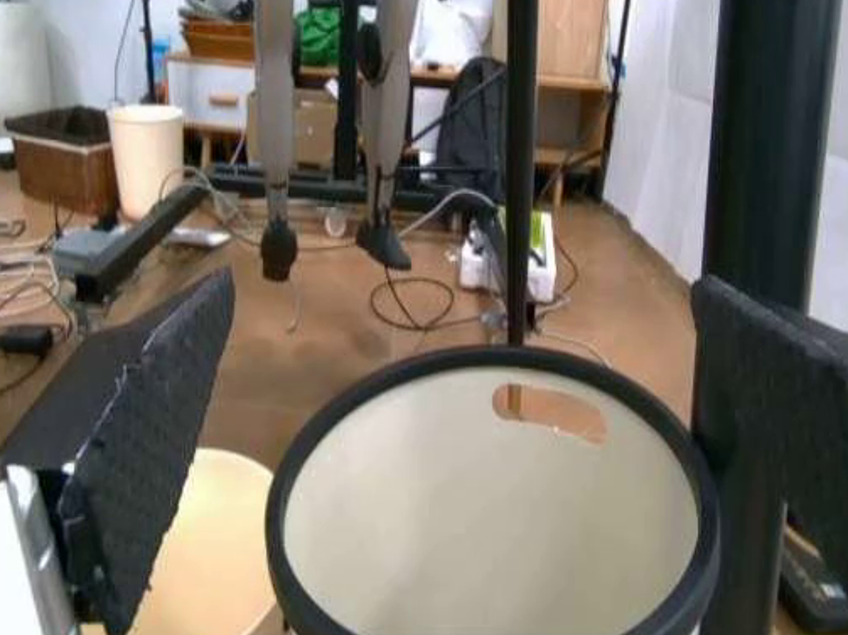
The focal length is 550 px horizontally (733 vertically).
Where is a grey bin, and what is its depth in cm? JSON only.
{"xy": [486, 517], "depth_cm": 42.4}
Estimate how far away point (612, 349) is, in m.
1.42
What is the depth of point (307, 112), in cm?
206.7
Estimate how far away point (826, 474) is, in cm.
8.7
